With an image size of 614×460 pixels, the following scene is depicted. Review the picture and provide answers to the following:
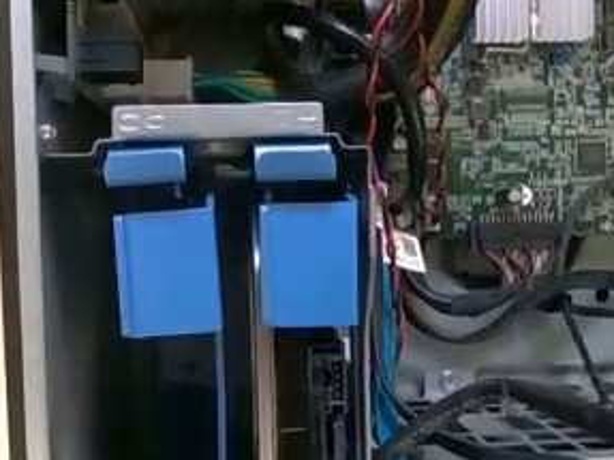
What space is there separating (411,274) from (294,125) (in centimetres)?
15.5

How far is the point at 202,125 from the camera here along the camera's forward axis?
0.18 metres

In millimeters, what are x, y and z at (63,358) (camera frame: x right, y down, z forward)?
(-55, 29, 188)

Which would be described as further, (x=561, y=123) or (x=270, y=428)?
(x=561, y=123)

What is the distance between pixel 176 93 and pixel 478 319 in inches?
6.49

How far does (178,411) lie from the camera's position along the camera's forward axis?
1.028 feet

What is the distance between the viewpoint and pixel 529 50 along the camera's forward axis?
12.78 inches

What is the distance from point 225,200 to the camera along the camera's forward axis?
18.7cm

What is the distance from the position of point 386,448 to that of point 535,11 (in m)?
0.19

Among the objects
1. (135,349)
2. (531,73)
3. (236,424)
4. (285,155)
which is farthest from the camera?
(531,73)

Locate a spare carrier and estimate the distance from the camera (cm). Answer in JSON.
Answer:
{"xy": [165, 268], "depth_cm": 17.5}

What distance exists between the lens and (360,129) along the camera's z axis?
10.51 inches

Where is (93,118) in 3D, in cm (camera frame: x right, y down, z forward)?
(-5.0, -2.6, 19.6)

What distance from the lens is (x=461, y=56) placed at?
32.2cm

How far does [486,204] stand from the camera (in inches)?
12.77

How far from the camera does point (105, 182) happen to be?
0.561ft

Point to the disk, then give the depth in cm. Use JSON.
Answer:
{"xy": [311, 259], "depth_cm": 17.9}

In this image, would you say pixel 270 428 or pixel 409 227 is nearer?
pixel 270 428

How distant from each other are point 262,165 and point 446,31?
110 mm
